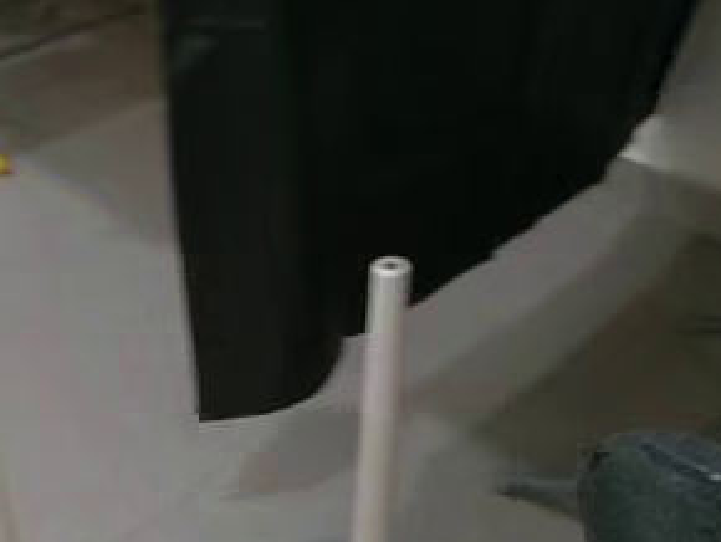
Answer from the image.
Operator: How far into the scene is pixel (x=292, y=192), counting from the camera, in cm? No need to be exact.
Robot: 87 centimetres
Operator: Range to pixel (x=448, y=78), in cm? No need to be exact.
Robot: 97 centimetres
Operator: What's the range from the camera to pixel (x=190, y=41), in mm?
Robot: 808 millimetres
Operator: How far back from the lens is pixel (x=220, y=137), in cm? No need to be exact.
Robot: 85 centimetres
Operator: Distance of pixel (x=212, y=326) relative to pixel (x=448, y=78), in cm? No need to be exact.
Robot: 31 centimetres
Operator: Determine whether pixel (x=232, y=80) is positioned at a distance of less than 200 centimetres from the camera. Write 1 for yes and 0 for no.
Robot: 1
